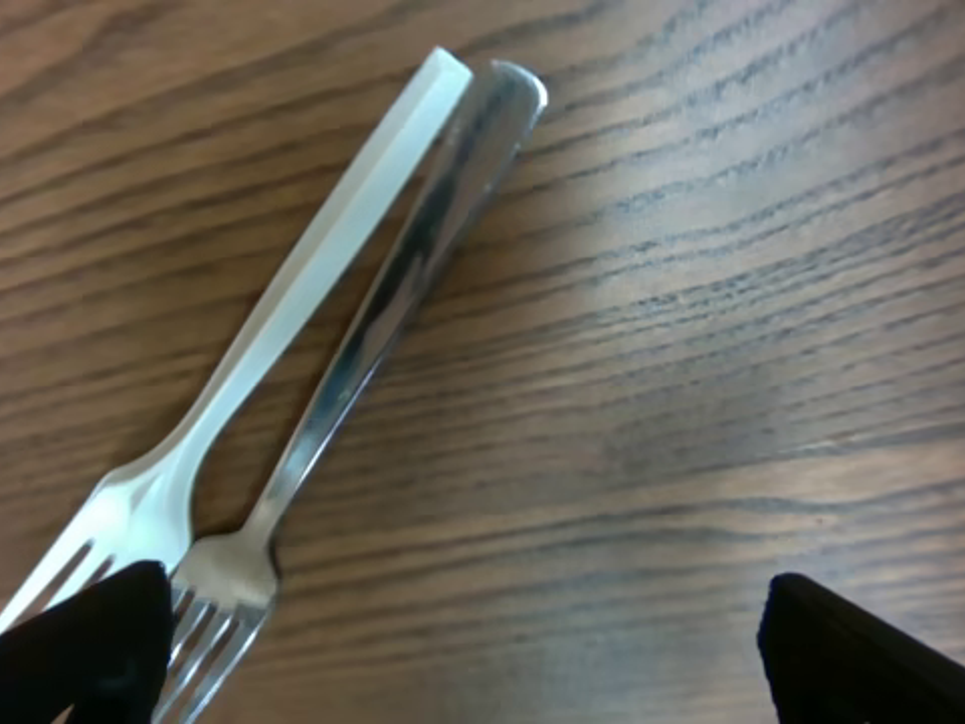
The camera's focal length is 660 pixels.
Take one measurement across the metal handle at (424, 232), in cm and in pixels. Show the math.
Real size: about 12.2 cm
Edge pixels: (243, 532), (523, 70)
Size in pixels = sqrt((523 - 243)^2 + (532 - 70)^2) = 540 px
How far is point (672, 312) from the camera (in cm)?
13.5
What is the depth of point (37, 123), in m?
0.141
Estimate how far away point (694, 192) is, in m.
0.129
